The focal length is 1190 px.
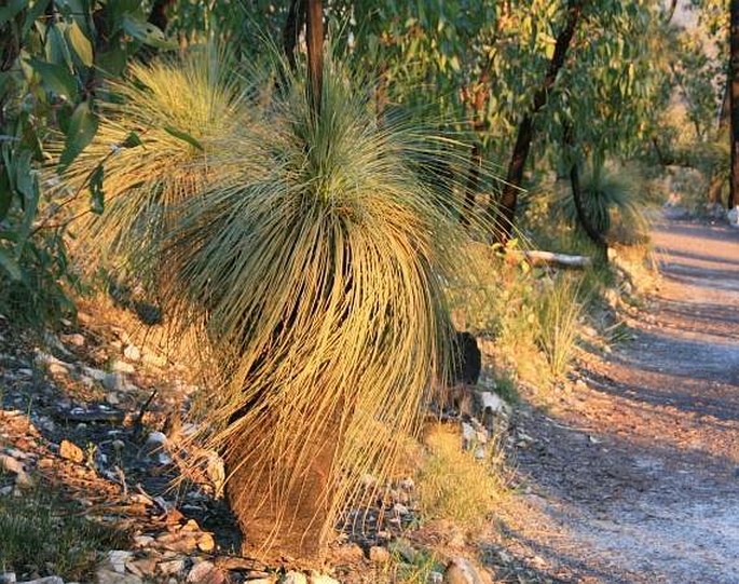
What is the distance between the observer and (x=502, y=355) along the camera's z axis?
941cm

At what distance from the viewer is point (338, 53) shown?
5609mm

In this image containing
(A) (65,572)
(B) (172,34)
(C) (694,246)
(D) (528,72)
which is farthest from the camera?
(C) (694,246)

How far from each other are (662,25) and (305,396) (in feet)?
44.9

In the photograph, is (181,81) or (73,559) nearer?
(73,559)

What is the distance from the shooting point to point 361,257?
12.9ft

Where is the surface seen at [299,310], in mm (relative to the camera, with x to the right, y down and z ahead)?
(-235, 61, 3977)

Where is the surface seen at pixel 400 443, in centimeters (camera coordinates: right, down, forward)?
(11, 52, 412)

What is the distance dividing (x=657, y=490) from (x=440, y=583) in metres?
2.69

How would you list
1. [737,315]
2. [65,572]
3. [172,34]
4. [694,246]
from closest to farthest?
[65,572]
[172,34]
[737,315]
[694,246]

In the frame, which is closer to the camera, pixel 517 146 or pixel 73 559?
pixel 73 559

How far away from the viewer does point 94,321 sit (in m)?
6.98

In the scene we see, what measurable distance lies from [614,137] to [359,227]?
9632mm

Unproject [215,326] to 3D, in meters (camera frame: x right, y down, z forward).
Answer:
(-0.53, 0.12, 4.05)

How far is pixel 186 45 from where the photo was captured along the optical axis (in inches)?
241

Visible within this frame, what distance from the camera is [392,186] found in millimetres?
4125

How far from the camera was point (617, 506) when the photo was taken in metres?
6.35

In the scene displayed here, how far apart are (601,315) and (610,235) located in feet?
18.3

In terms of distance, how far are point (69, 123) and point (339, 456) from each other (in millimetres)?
2188

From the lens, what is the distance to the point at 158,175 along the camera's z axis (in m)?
4.47

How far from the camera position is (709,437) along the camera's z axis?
318 inches

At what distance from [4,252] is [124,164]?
2.27m

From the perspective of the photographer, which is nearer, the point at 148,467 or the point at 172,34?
the point at 148,467
